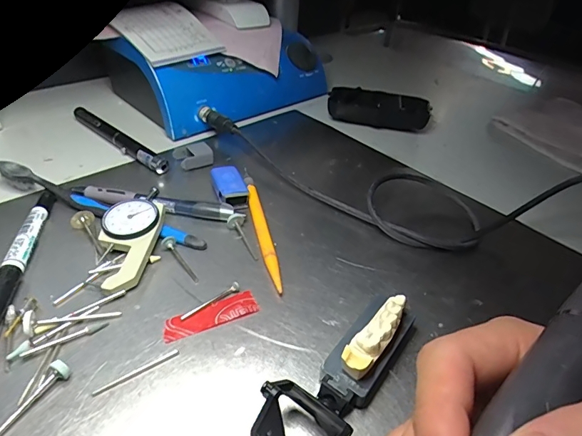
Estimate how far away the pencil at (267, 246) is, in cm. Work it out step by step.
Edge pixels: (249, 184), (280, 295)
Real size parallel to the image plane: about 8.3 cm
Size in pixels = sqrt((280 - 249)^2 + (295 - 184)^2) = 115 px
Focal length: about 410 px
Depth = focal length * real size / size in pixels = 410 * 8.3 / 115 = 29.6 cm
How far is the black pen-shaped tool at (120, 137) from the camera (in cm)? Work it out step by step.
Edge pixels: (73, 111), (167, 170)
Real size parallel to the image plane: about 10.5 cm
Size in pixels = sqrt((167 - 73)^2 + (170 - 111)^2) = 111 px
Depth = focal length * real size / size in pixels = 410 * 10.5 / 111 = 38.8 cm
